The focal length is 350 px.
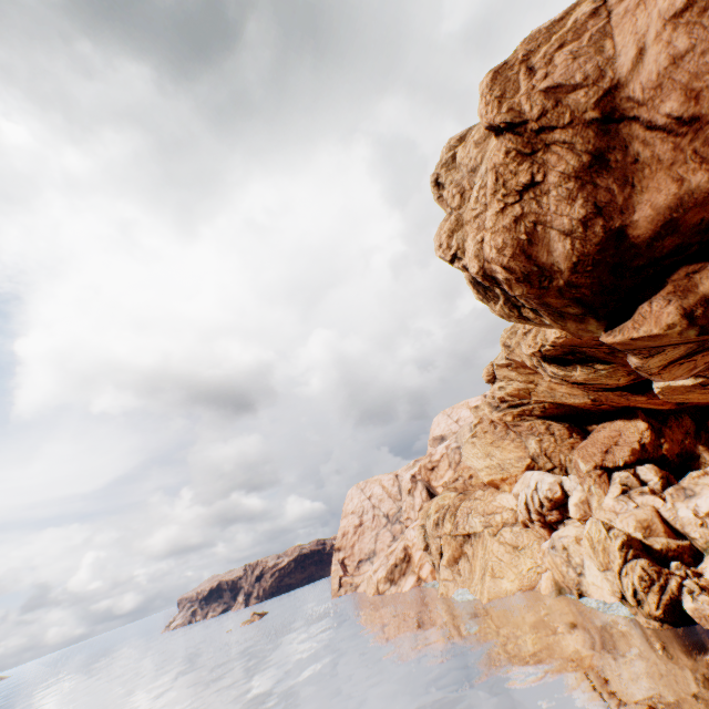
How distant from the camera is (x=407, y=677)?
121ft

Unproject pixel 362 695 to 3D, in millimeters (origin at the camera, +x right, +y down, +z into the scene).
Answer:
(855, 35074, 36500)

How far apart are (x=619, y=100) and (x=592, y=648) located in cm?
3992

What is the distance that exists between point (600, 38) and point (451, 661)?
1959 inches

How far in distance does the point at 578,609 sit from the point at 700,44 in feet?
157

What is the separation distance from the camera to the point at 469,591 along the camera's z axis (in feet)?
188

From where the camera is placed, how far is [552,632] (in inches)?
1398

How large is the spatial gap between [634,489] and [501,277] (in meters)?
37.8

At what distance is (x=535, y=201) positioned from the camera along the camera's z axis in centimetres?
1580

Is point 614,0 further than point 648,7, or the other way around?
point 614,0

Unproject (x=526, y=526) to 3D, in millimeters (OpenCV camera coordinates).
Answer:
(27698, 27698, 57000)

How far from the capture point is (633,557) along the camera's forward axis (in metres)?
31.9

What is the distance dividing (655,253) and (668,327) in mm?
2971

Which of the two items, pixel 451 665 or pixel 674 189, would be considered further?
pixel 451 665

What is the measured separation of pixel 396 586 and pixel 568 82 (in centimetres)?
8956

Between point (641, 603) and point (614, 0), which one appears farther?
point (641, 603)

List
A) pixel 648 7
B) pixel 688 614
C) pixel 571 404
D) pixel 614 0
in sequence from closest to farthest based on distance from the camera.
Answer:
1. pixel 648 7
2. pixel 614 0
3. pixel 688 614
4. pixel 571 404

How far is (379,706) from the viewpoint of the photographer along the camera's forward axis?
33.2m

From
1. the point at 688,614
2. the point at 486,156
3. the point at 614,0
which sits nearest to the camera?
the point at 614,0

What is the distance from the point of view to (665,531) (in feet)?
114

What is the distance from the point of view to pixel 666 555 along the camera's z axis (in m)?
32.8

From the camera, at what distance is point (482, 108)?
55.5ft

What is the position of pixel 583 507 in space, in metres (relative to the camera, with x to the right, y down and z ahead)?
(27.97, 18.76, 43.34)
